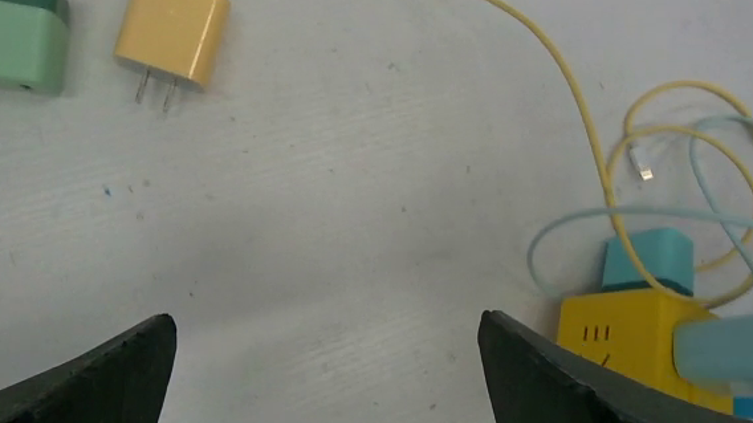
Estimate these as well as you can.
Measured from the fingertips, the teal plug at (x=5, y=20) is 19.0 centimeters away.
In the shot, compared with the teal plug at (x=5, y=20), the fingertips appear lower.
